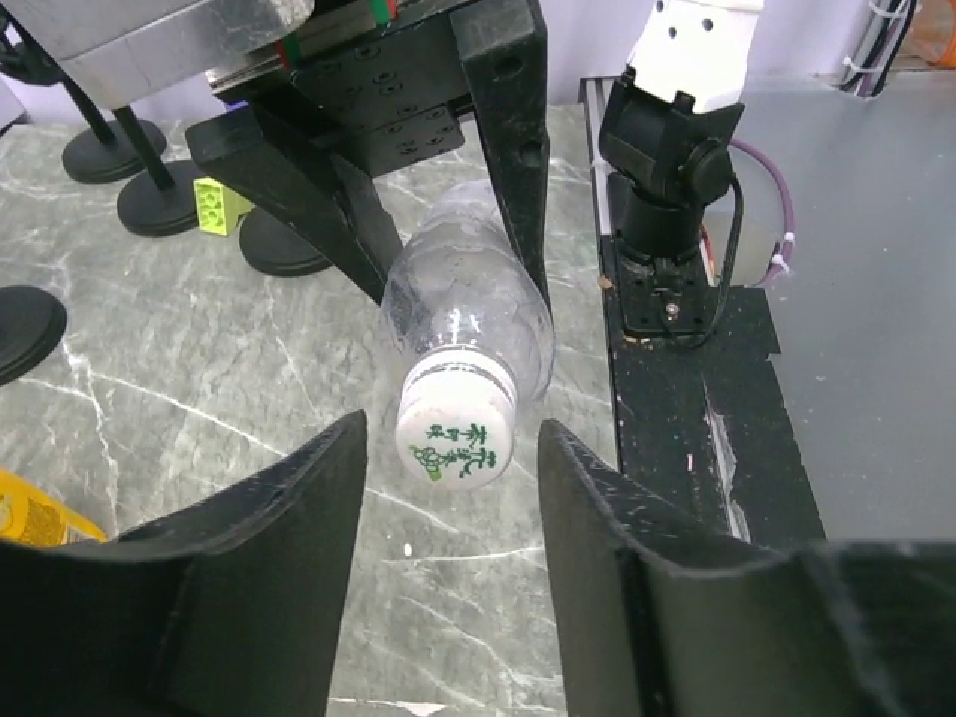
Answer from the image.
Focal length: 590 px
If arms enter from the left and right edges of the photo and the nearer arm always does the grasp, should the left arm take the yellow bottle at (38, 522)? Answer: Yes.
Moving rightward in the image from the cap at (459, 395), is the gripper heading away from or toward the yellow bottle at (38, 522)? Answer: Away from.
If a loop walks image rows from top to bottom, which of the cap at (459, 395) or the yellow bottle at (38, 522) does it hit last? Answer: The yellow bottle.
